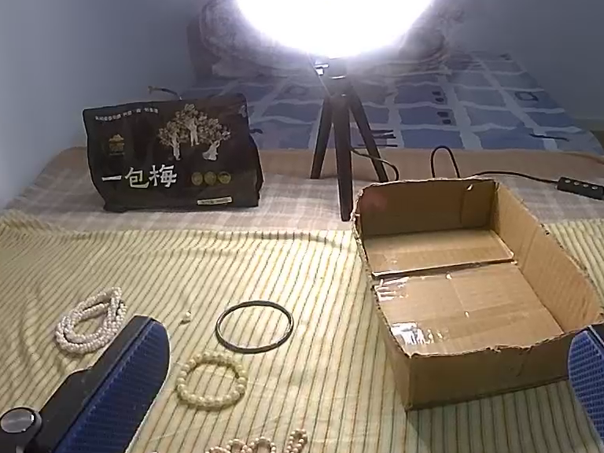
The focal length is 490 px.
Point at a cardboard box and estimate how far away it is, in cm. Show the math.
Pixel: (485, 301)
Endpoints: (378, 305), (568, 256)
Span in the image = √((568 − 378)² + (305 − 256)²) = 196 px
Real span ≈ 18.1 cm
Distance from the camera = focal length × real span ÷ span in the image = 490 × 18.1 ÷ 196 = 45.2 cm
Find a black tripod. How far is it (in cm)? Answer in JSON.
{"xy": [341, 106], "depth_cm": 60.2}
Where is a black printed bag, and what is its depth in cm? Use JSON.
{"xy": [153, 156], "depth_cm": 59.7}
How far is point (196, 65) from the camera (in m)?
1.355
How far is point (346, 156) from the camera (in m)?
0.612
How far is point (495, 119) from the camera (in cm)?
100.0
